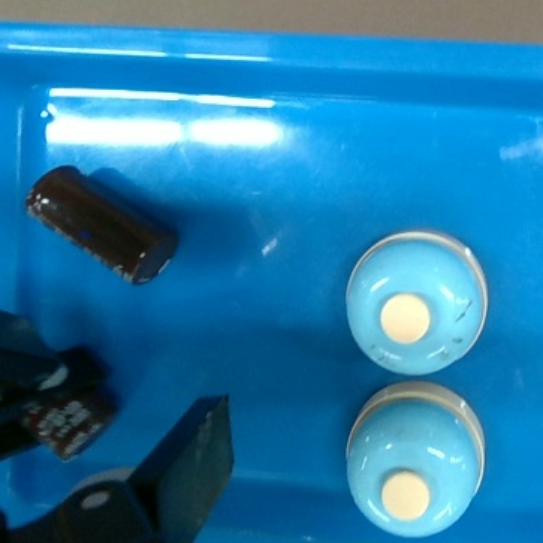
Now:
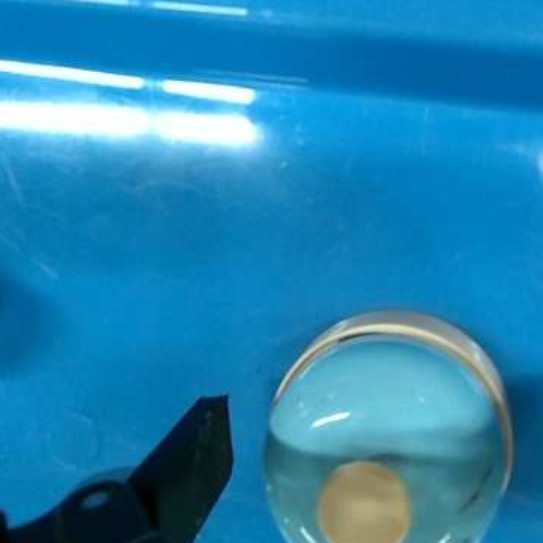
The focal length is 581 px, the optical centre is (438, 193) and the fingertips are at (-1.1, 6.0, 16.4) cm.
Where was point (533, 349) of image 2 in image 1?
[497, 247]
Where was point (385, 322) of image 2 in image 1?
[414, 231]
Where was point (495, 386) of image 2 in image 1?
[476, 265]
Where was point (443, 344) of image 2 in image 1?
[447, 243]
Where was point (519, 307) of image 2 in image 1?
[489, 222]
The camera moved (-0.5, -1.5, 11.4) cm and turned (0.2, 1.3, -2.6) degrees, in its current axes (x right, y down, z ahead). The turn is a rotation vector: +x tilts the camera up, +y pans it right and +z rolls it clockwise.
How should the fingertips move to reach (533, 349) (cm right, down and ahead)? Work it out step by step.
Match in image 1: (497, 247)
Lens distortion: small
Corrected for the turn = (497, 247) rotated by (-0.2, -1.3, 2.6) degrees = (481, 251)
Parallax in y = 251 - 349 = -98 px
Pixels from centre = 251 - 193 = 58 px
Depth = (focal length * move down - pixels from centre * move ahead) / parallax = (581 * (-1.5) - 58 * 11.4) / (-98) = (-871.5 - 661.2) / (-98) = -1532.7 / (-98) = 15.6 cm
Right of the camera = (x - centre x) * depth / focal length = (533 - 438) * 15.6 / 581 = 2.6 cm
Down from the camera = (y - centre y) * depth / focal length = (349 - 193) * 15.6 / 581 = 4.2 cm
Offset = (right, down, depth) - fingertips = (2.6, 4.2, 15.6) - (-1.1, 6.0, 16.4) = (3.7, -1.8, -0.8) cm
Between the fingers? no
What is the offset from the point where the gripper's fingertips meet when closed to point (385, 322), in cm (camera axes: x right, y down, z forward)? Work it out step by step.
Match in image 1: (414, 231)
Lens distortion: small
Corrected for the turn = (414, 231) rotated by (-0.2, -1.3, 2.6) degrees = (399, 232)
Parallax in y = 232 - 322 = -90 px
Pixels from centre = 232 - 193 = 39 px
Depth = (focal length * move down - pixels from centre * move ahead) / parallax = (581 * (-1.5) - 39 * 11.4) / (-90) = (-871.5 - 444.6) / (-90) = -1316.1 / (-90) = 14.6 cm
Right of the camera = (x - centre x) * depth / focal length = (385 - 438) * 14.6 / 581 = -1.3 cm
Down from the camera = (y - centre y) * depth / focal length = (322 - 193) * 14.6 / 581 = 3.2 cm
Offset = (right, down, depth) - fingertips = (-1.3, 3.2, 14.6) - (-1.1, 6.0, 16.4) = (-0.2, -2.8, -1.8) cm
Between the fingers? no
